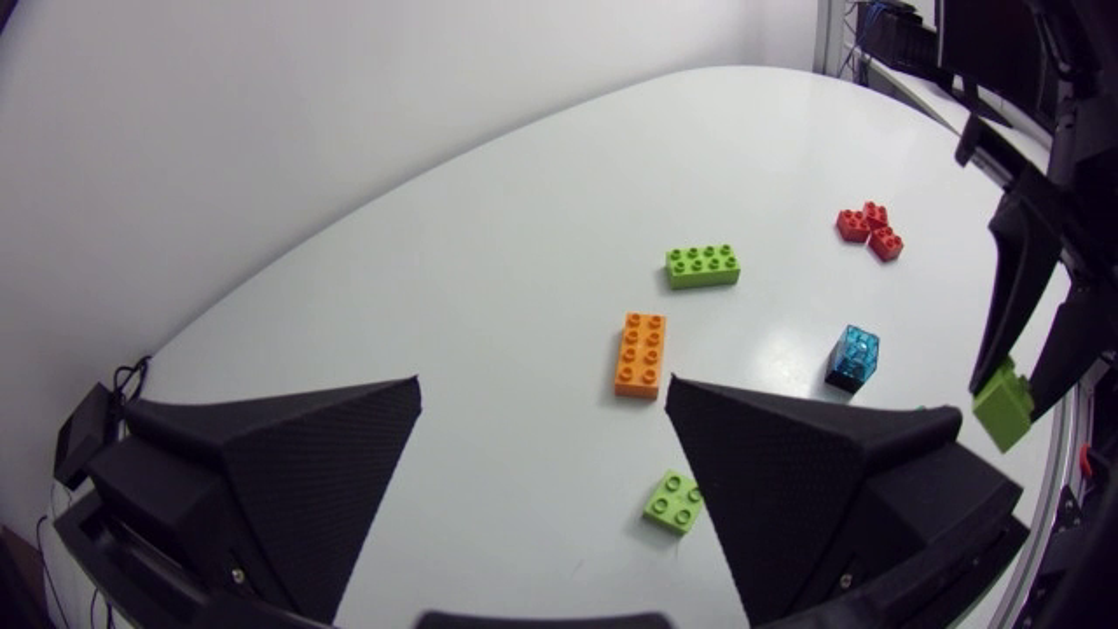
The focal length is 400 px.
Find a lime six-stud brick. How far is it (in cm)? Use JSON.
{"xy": [701, 264], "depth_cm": 32.1}
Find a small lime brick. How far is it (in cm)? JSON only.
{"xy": [669, 504], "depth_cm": 19.9}
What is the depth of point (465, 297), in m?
0.373
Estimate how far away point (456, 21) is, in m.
0.472
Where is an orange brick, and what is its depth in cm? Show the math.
Pixel: (640, 357)
Endpoints: (618, 353), (660, 358)
Size in pixels = √((660 − 618)² + (358 − 353)²) = 42 px
True size ≈ 3.1 cm
Depth = focal length × true size / size in pixels = 400 × 3.1 / 42 = 29.5 cm
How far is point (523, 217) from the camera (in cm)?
44.3
